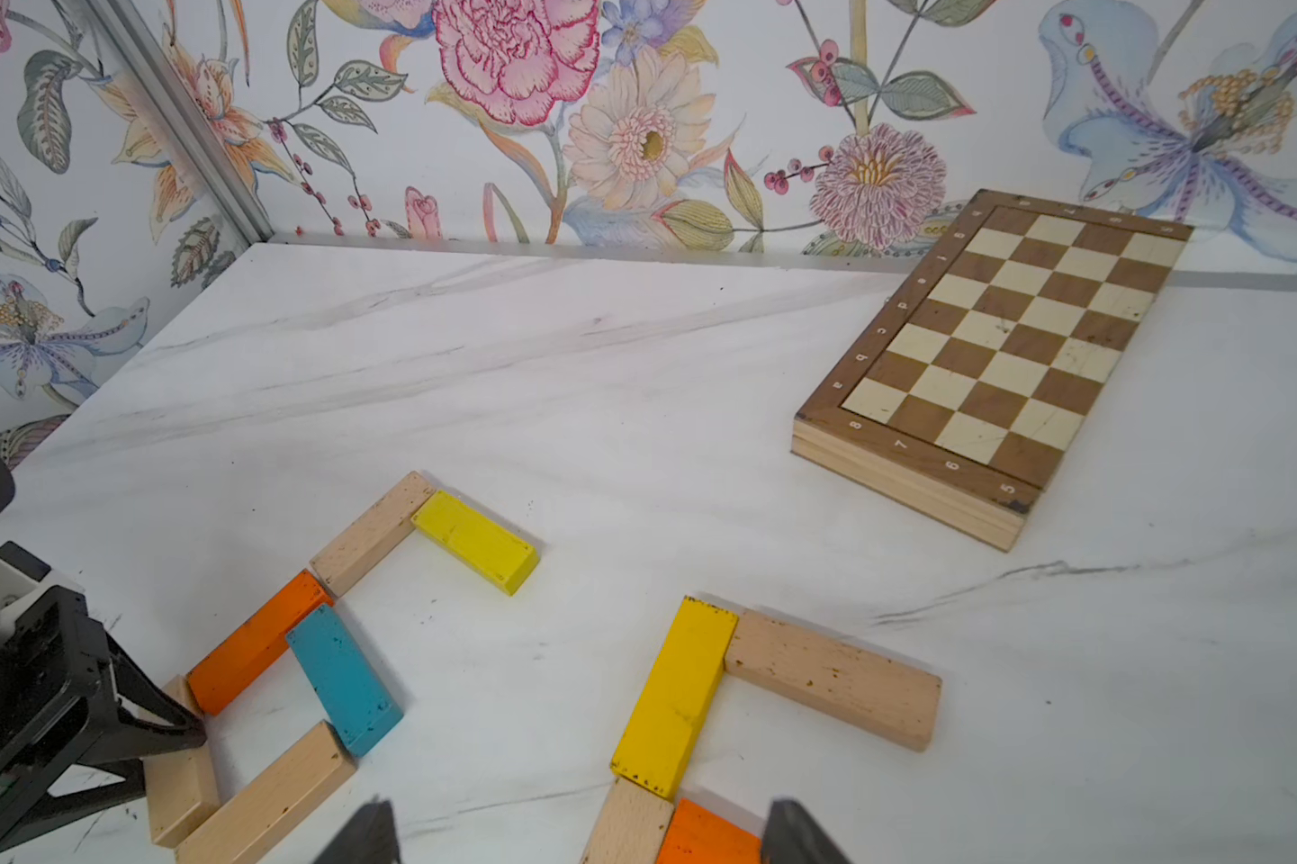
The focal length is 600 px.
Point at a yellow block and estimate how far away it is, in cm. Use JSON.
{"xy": [669, 715], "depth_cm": 28.5}
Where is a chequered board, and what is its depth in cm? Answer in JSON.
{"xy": [986, 355], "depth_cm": 34.3}
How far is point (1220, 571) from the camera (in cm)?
27.8
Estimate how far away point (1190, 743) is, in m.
0.245
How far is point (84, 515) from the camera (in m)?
0.505
